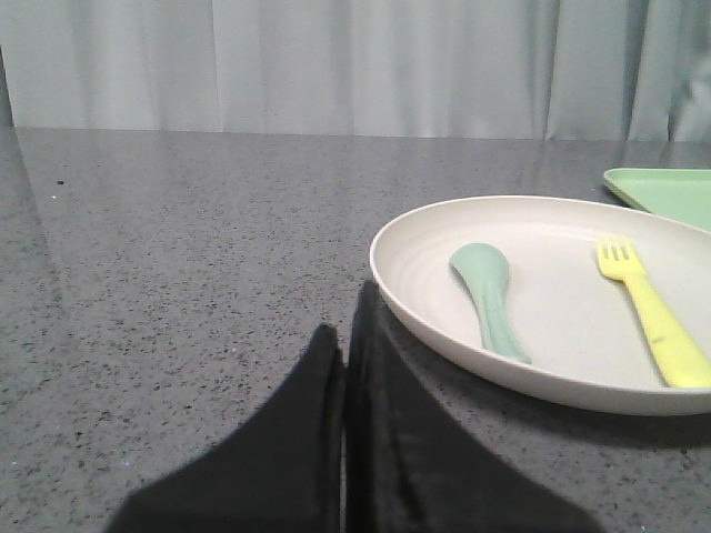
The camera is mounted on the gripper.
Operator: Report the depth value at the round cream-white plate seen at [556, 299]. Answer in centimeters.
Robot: 32.0
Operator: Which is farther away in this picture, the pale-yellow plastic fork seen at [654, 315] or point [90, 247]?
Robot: point [90, 247]
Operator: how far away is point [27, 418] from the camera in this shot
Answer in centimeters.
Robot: 22.9
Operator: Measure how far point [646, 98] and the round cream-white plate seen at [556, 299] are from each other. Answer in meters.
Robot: 0.532
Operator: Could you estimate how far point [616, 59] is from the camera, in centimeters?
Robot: 70.3
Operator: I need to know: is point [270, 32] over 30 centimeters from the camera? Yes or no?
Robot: yes
